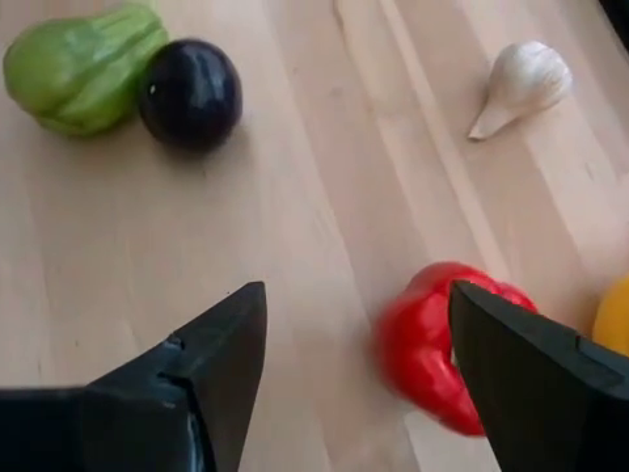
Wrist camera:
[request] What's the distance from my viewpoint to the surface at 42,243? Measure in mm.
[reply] ~271 mm.
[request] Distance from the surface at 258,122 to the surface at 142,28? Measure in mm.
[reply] ~91 mm.
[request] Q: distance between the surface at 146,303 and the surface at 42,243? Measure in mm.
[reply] ~81 mm.
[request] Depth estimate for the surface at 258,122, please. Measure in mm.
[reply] ~291 mm.
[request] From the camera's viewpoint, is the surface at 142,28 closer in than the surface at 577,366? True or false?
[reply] False.
